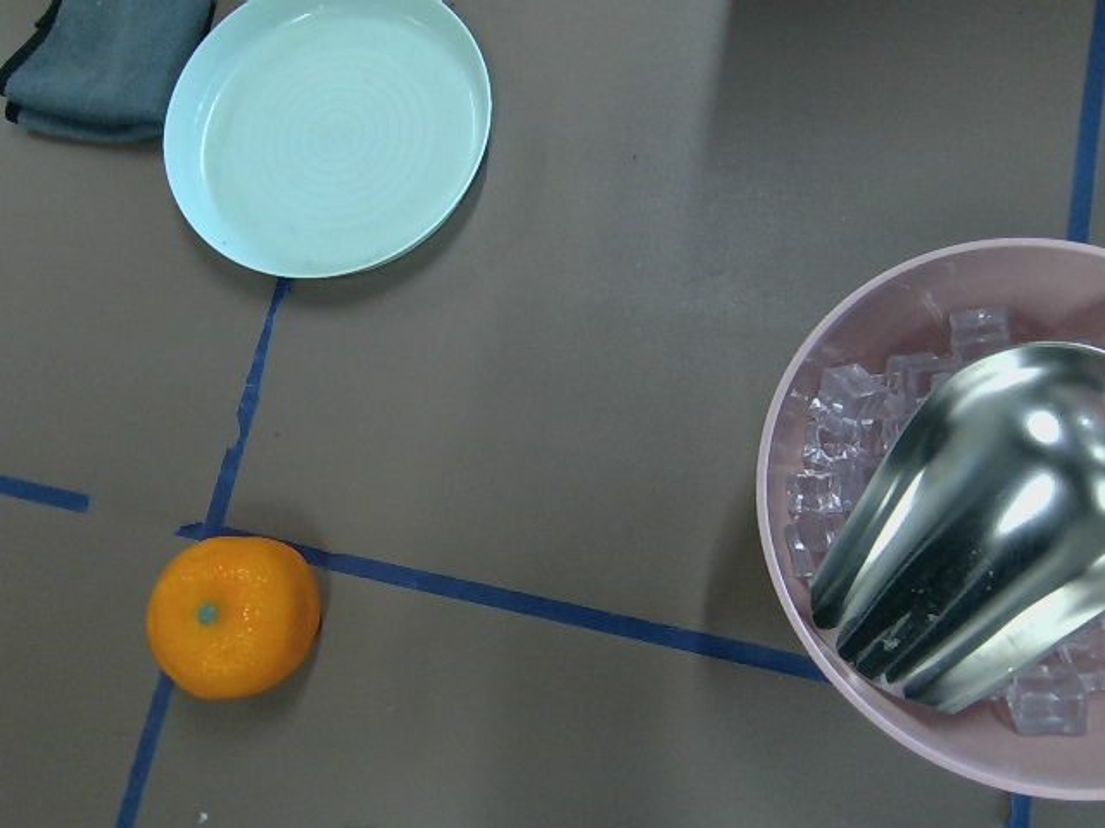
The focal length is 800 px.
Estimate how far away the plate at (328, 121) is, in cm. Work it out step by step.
True size: about 18.2 cm
Edge pixels: (164, 138), (486, 138)
Size in the image = 486 - 164 = 322 px
Depth = focal length * true size / size in the image = 800 * 18.2 / 322 = 45.2 cm
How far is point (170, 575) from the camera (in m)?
0.363
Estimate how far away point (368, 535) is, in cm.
40.6
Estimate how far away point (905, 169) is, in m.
0.414
